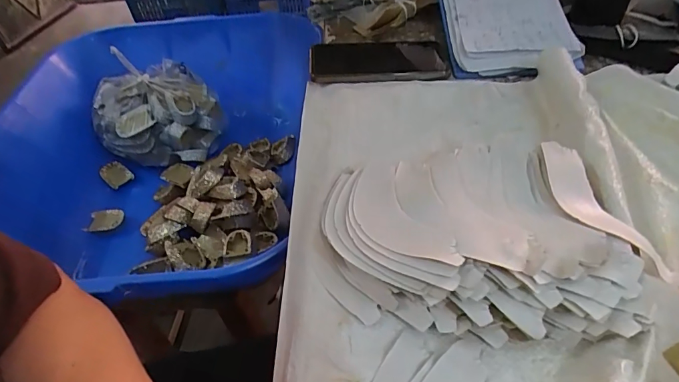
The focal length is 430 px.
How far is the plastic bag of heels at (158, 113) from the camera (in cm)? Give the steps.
Edges: (95, 92), (220, 133)
Physical span ≈ 23.3 cm
Apparent span = √((220 - 95)² + (133 - 92)²) = 132 px
Distance = focal length · physical span / apparent span = 430 · 23.3 / 132 = 75.9 cm
